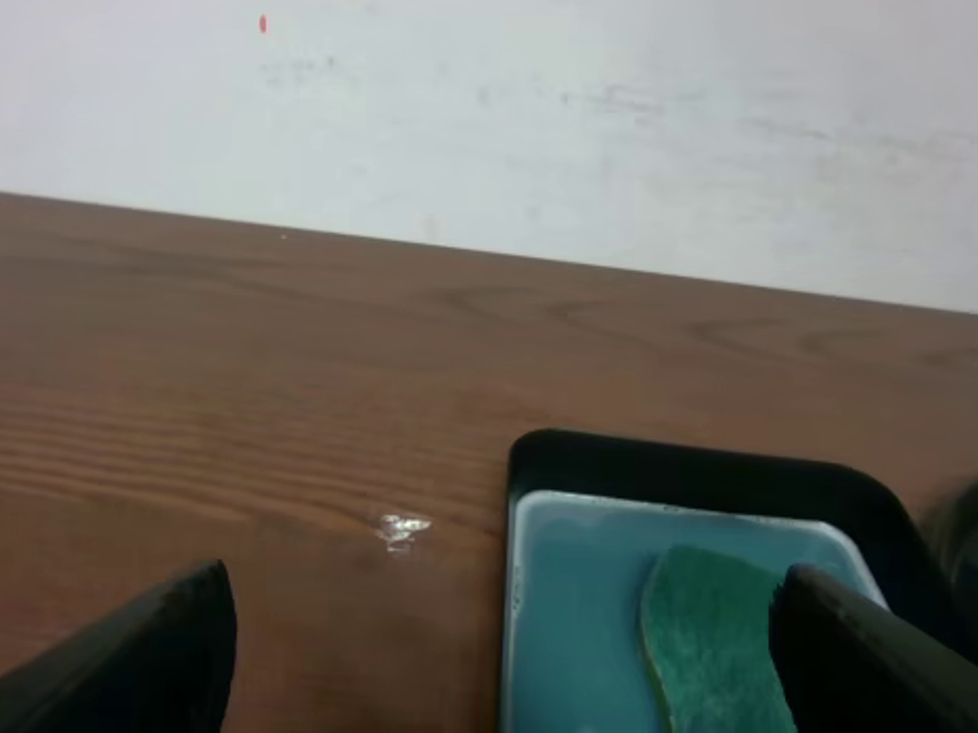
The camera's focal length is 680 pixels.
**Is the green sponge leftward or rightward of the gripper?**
right

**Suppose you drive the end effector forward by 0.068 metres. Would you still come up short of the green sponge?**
yes

